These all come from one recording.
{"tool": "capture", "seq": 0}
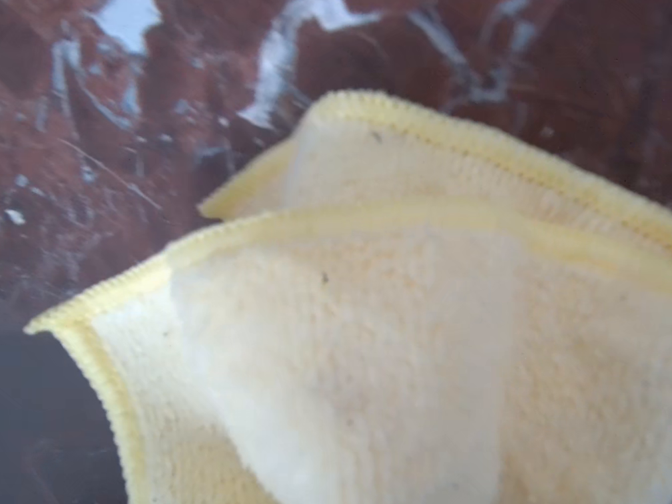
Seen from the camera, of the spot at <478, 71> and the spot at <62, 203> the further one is the spot at <62, 203>.
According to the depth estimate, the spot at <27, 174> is 6.1 inches from the camera.
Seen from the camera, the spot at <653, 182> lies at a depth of 3.1 inches.
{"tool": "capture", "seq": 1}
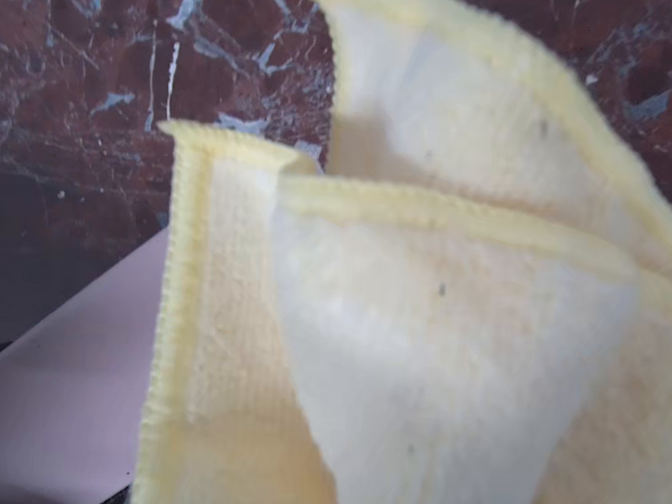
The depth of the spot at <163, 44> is 8.7 inches.
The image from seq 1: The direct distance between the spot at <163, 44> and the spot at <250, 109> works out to 1.8 inches.
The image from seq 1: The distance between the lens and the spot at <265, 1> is 8.2 inches.
